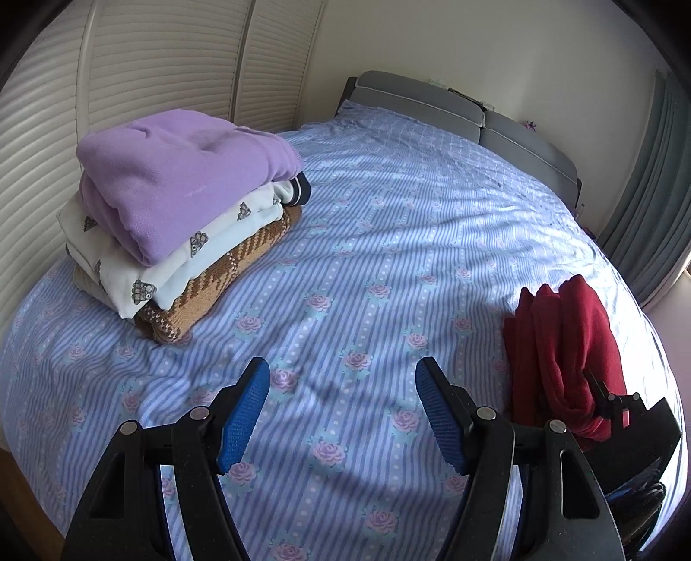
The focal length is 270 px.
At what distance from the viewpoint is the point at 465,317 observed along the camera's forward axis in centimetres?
28.0

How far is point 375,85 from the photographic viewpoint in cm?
137.5

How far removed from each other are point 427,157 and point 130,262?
3.304 feet

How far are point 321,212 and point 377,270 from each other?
0.462 ft

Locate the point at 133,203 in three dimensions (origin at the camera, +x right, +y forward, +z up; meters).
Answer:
(-0.124, 0.115, 0.054)

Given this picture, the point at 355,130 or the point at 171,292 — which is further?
the point at 355,130

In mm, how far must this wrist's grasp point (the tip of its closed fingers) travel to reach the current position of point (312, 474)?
93

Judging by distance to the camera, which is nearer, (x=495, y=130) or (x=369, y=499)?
(x=369, y=499)

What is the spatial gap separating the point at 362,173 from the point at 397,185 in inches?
3.10

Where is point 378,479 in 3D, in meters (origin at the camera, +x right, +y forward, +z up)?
(0.026, 0.153, -0.132)

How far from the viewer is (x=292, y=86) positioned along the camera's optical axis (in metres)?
1.53

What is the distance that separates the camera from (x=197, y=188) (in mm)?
149

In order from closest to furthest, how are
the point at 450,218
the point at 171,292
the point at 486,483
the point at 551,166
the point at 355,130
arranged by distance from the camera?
the point at 486,483
the point at 171,292
the point at 450,218
the point at 355,130
the point at 551,166

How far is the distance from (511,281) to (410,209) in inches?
8.29

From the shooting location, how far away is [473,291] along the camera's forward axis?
31.0 centimetres

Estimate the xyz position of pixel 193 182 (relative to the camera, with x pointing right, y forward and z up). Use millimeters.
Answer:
(-98, 146, 73)

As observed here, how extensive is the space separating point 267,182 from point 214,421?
233 mm

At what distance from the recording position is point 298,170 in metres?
0.25

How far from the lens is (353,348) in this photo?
0.23 metres

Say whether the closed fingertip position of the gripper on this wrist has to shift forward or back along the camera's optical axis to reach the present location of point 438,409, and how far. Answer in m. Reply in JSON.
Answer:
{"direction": "back", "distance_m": 0.048}

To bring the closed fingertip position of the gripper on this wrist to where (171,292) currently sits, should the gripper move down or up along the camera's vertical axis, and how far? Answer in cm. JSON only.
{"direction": "up", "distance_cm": 3.5}

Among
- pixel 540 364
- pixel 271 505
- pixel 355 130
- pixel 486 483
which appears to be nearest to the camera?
pixel 486 483

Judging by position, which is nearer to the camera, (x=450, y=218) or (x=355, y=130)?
(x=450, y=218)

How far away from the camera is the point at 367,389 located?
204 millimetres

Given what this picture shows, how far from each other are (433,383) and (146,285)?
181 mm

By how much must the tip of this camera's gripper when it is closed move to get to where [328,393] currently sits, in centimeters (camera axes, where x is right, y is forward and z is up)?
(-1.0, 6.6, -4.3)

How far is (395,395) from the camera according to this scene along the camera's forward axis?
8.03 inches
